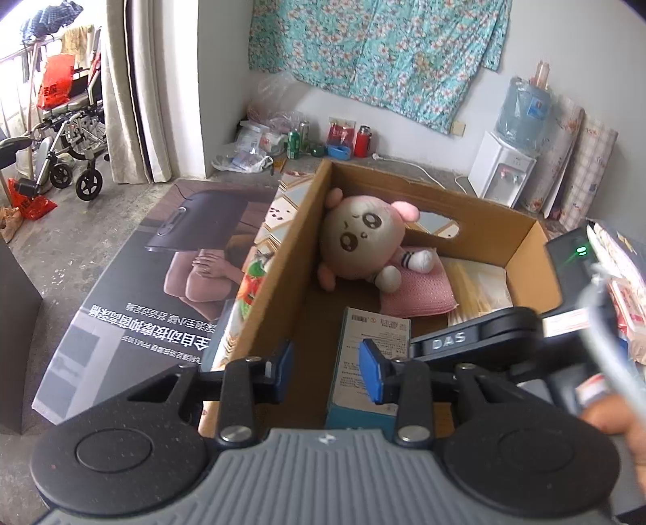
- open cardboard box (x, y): <283, 259>
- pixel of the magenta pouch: not in view
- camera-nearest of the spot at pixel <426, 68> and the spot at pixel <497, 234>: spot at pixel <497, 234>
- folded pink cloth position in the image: <420, 291>
